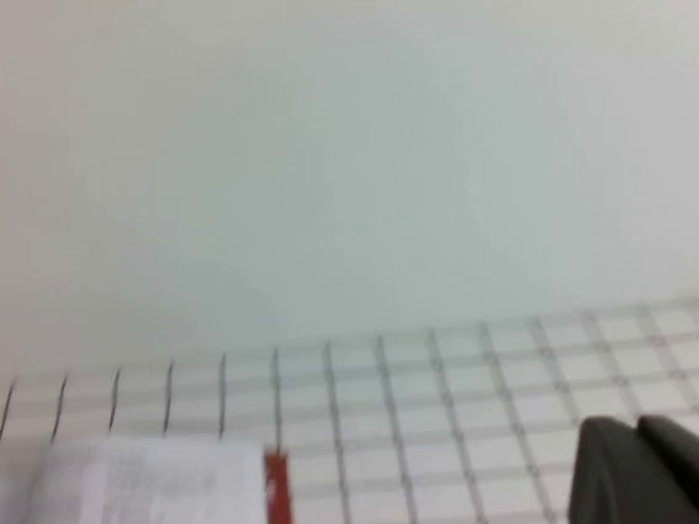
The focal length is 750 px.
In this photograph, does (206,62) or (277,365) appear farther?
(277,365)

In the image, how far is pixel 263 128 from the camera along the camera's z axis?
1.754 feet

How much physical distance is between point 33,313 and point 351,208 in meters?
0.278

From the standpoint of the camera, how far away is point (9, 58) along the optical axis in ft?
1.577

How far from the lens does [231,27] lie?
1.599 ft

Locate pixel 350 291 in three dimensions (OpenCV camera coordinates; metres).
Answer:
(0.001, 0.026, 0.645)

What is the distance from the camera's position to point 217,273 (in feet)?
2.010

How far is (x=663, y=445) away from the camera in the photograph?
0.339 feet

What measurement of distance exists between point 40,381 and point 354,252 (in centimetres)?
31.6

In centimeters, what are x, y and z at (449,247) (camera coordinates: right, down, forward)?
(8.4, -1.2, 62.8)

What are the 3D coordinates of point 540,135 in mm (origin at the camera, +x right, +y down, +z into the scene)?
(144, -96, 571)

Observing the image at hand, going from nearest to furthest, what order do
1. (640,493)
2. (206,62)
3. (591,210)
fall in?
(640,493)
(206,62)
(591,210)

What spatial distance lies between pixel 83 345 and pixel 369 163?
0.299m

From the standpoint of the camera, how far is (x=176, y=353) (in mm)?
669

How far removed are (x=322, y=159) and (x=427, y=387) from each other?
0.725ft

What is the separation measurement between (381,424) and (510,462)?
0.349 ft

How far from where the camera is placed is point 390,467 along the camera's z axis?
582 millimetres

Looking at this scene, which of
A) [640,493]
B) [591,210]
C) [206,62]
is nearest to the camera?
[640,493]

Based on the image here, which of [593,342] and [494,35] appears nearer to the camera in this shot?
[494,35]

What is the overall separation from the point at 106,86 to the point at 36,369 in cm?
28.9

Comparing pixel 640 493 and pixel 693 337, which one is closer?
pixel 640 493

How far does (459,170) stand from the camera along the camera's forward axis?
1.906 feet

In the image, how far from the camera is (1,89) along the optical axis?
0.492m
